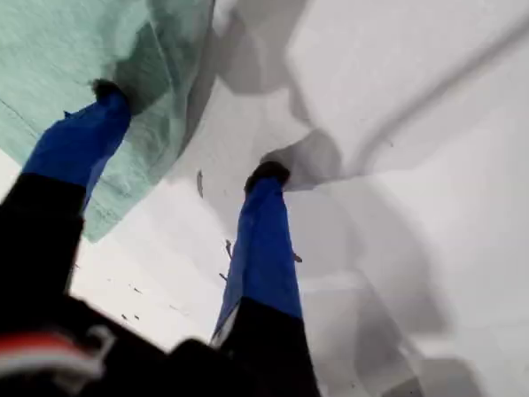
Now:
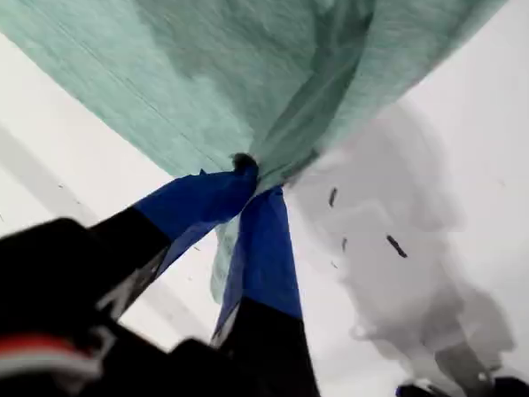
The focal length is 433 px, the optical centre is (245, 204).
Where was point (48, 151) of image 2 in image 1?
out of view
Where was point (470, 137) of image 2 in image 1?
[304, 81]
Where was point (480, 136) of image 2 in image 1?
[314, 78]
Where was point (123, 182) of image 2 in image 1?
out of view
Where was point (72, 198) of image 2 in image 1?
out of view
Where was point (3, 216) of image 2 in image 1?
out of view
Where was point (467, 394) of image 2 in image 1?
out of view
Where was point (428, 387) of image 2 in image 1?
out of view
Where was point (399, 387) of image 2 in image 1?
out of view
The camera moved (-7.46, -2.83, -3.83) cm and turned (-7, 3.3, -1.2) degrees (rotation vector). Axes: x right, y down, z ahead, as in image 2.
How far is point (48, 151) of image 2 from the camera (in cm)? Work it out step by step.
Match in image 1: out of view, so can't triangulate
Depth by eye: about 24.7 cm
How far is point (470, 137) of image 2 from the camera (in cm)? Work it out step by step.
Match in image 1: (304, 81)
Lens distortion: small
With the camera's turn undone = (304, 81) rotated by (7, -3.3, 1.2) degrees = (284, 24)
Disparity in x = 284 - 470 = -186 px
Pixels from centre = 284 - 245 = 39 px
Depth = (focal length * move right - pixels from centre * move ahead) / disparity = (433 * (-7.46) - 39 * (-3.83)) / (-186) = (-3230.18 - (-149.37)) / (-186) = -3080.81 / (-186) = 16.6 cm
